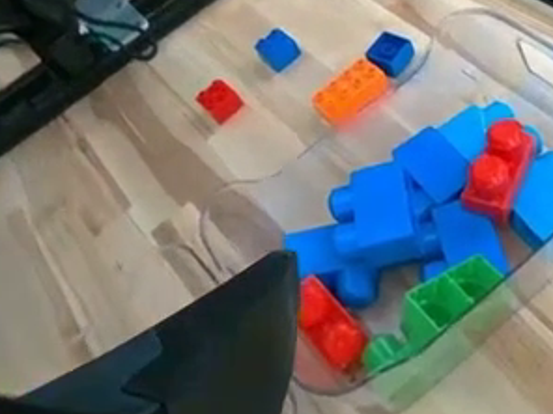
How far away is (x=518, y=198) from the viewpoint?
0.401m

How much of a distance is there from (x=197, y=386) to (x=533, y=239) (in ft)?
1.228

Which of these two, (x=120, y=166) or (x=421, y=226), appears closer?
(x=421, y=226)

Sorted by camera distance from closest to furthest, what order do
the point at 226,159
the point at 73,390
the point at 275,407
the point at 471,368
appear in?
the point at 73,390
the point at 275,407
the point at 471,368
the point at 226,159

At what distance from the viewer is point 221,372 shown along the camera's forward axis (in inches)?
2.96

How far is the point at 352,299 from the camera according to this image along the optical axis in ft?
1.398

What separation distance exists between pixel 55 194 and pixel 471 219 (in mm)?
422

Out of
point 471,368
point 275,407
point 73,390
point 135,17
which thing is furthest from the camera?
point 135,17

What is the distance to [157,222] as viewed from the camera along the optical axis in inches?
22.60

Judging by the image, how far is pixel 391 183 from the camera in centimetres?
41.1

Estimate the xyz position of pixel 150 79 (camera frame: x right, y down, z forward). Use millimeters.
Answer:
(-131, -139, 688)

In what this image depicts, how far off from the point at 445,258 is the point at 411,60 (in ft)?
0.752

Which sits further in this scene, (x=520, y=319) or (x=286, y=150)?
(x=286, y=150)

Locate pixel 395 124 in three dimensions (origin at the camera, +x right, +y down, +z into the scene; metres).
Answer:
(0.105, -0.073, 0.525)

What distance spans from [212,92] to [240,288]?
530 millimetres

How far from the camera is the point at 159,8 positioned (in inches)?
28.64

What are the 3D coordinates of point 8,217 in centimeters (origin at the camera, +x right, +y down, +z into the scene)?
(-25.5, 0.9, 65.7)

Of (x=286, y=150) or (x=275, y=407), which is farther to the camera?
(x=286, y=150)

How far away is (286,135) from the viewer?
56.8 centimetres

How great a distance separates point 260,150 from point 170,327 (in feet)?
1.625

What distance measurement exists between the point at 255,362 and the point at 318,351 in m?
0.340

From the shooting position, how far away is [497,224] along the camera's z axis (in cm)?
40.5

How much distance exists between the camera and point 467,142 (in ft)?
1.437
